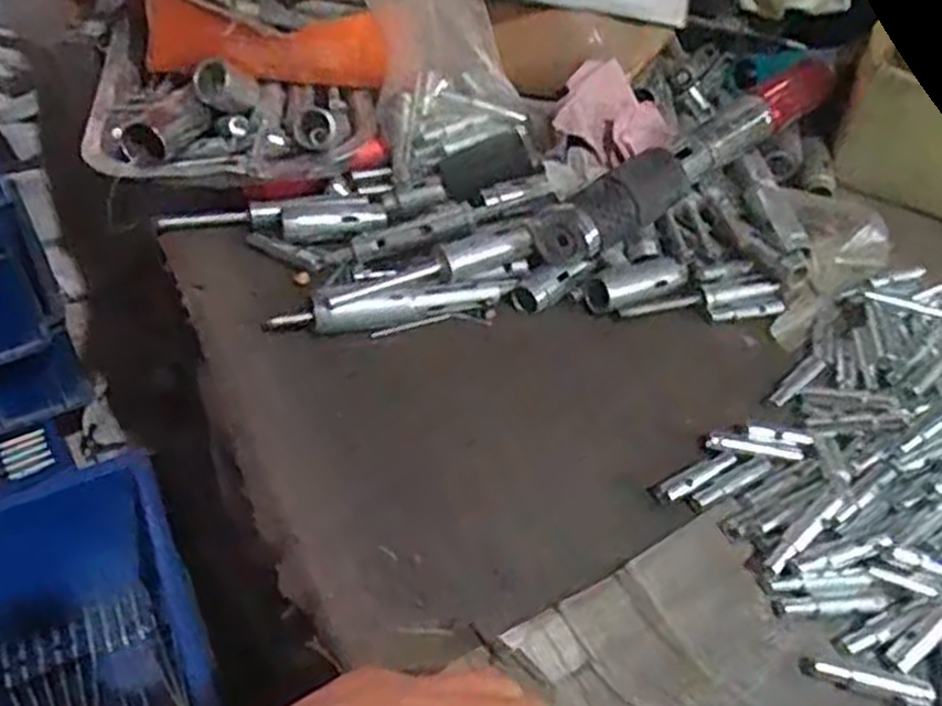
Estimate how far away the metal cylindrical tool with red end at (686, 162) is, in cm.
58.5
